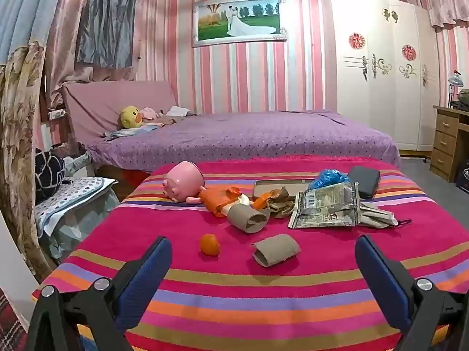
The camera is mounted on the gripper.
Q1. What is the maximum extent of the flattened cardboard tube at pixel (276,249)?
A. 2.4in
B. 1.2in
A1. A

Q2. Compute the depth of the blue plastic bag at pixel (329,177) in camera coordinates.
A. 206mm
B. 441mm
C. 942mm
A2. B

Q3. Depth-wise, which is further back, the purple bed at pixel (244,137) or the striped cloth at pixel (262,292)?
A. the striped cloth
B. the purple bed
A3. B

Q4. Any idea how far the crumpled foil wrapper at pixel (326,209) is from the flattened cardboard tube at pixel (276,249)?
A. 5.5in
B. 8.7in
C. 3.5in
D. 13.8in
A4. A

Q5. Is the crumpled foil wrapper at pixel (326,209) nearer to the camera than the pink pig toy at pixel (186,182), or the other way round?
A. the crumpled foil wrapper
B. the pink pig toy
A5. A

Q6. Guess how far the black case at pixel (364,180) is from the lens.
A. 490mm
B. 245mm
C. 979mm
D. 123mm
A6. A

